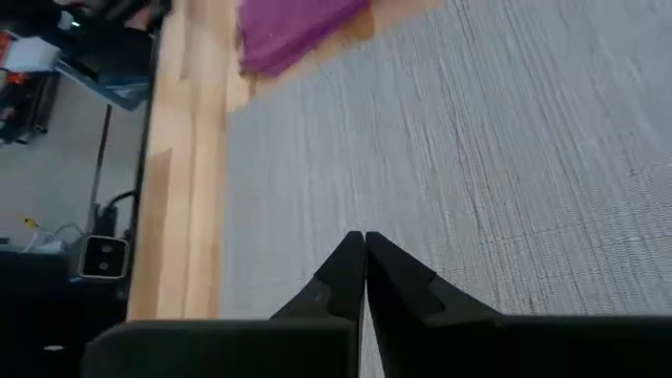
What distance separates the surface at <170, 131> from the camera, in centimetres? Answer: approx. 41.2 cm
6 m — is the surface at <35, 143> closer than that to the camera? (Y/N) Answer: Y
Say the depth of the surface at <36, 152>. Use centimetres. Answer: approx. 278.2 cm
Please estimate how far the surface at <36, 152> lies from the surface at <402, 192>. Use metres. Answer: approx. 3.580 m
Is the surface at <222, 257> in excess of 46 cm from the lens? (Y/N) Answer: N
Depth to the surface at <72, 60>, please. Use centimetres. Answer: approx. 109.4 cm
